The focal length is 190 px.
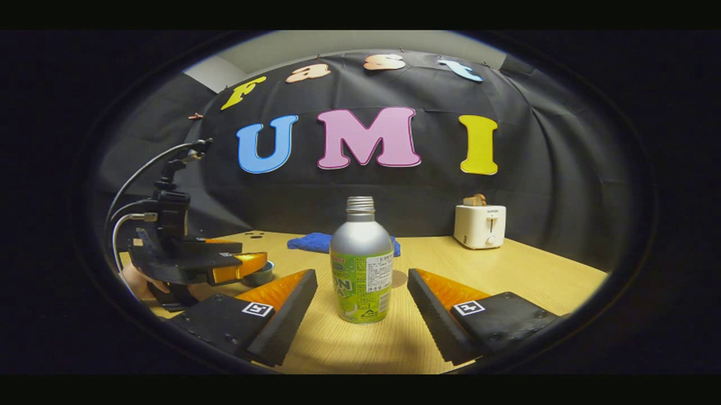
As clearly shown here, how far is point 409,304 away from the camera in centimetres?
23.8

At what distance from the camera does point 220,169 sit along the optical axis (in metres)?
0.661

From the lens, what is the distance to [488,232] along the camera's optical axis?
448mm

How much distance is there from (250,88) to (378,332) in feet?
3.770

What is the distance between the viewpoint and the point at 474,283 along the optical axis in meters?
0.275

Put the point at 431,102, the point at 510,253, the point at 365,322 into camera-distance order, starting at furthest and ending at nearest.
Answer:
the point at 431,102 > the point at 510,253 > the point at 365,322

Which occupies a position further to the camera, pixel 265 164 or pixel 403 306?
pixel 265 164

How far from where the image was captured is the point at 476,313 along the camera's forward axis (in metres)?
0.066

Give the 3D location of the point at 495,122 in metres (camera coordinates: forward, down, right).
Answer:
(0.522, -0.406, 0.568)

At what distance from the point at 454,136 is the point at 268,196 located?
0.802 meters

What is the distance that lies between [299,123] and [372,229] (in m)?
0.649

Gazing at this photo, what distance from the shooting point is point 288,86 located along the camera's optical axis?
595 millimetres

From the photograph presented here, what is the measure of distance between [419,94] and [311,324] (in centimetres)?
83.6

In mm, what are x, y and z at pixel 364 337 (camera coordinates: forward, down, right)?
(165, 181, 4)

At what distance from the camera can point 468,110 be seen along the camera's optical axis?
539 mm

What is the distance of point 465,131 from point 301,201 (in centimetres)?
72.8

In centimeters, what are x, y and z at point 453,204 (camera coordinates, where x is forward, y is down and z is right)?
(64.4, -1.3, 36.2)

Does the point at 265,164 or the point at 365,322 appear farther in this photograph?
the point at 265,164

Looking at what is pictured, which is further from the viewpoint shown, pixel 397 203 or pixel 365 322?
pixel 397 203

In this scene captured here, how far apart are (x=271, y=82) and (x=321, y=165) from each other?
598 mm

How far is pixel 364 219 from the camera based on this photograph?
0.631 feet

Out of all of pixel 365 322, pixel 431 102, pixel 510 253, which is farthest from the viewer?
pixel 431 102

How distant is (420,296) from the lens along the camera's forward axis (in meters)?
0.118
